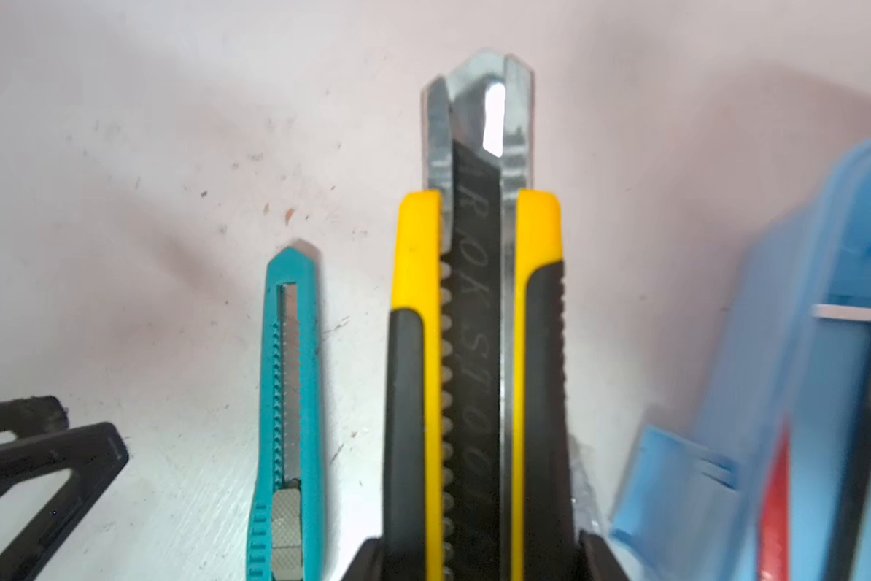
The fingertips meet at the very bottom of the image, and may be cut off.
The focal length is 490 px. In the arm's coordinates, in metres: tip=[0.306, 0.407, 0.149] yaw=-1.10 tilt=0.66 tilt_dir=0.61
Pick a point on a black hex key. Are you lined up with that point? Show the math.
Black hex key: at (864, 455)
Going straight down, the gripper lands at: (471, 564)
Error right in the picture ≈ 0.153 m
Error up in the picture ≈ 0.004 m
Picture right, in the arm's axes = (cos(yaw), sin(yaw)) = (cos(-1.10), sin(-1.10)) = (0.454, -0.891)
Picture up, in the arm's axes = (-sin(yaw), cos(yaw)) = (0.891, 0.454)
Move = error right × picture right + error up × picture up = 0.153 × (0.454, -0.891) + 0.004 × (0.891, 0.454) = (0.073, -0.135) m
Target = tip + move = (0.306, 0.407) + (0.073, -0.135) = (0.379, 0.272) m
Distance to move = √(0.073² + (-0.135)²) = 0.153 m
Lined up (within 0.02 m)? 0.153 ≥ 0.02, so no
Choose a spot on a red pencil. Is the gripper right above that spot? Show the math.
Red pencil: at (775, 569)
Going straight down, the gripper lands at: (471, 564)
Error right in the picture ≈ 0.113 m
Error up in the picture ≈ -0.038 m
Picture right, in the arm's axes = (cos(yaw), sin(yaw)) = (cos(-1.10), sin(-1.10)) = (0.454, -0.891)
Picture up, in the arm's axes = (-sin(yaw), cos(yaw)) = (0.891, 0.454)
Move = error right × picture right + error up × picture up = 0.113 × (0.454, -0.891) + (-0.038) × (0.891, 0.454) = (0.017, -0.118) m
Target = tip + move = (0.306, 0.407) + (0.017, -0.118) = (0.323, 0.289) m
Distance to move = √(0.017² + (-0.118)²) = 0.119 m
Lined up (within 0.02 m)? 0.119 ≥ 0.02, so no
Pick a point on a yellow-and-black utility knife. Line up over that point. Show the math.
Yellow-and-black utility knife: at (478, 317)
Going straight down, the gripper lands at: (471, 564)
Error right in the picture ≈ 0.002 m
Error up in the picture ≈ 0.044 m
Picture right, in the arm's axes = (cos(yaw), sin(yaw)) = (cos(-1.10), sin(-1.10)) = (0.454, -0.891)
Picture up, in the arm's axes = (-sin(yaw), cos(yaw)) = (0.891, 0.454)
Move = error right × picture right + error up × picture up = 0.002 × (0.454, -0.891) + 0.044 × (0.891, 0.454) = (0.040, 0.018) m
Target = tip + move = (0.306, 0.407) + (0.040, 0.018) = (0.346, 0.425) m
Distance to move = √(0.040² + 0.018²) = 0.044 m
Lined up to begin with (within 0.02 m)? 0.044 ≥ 0.02, so no
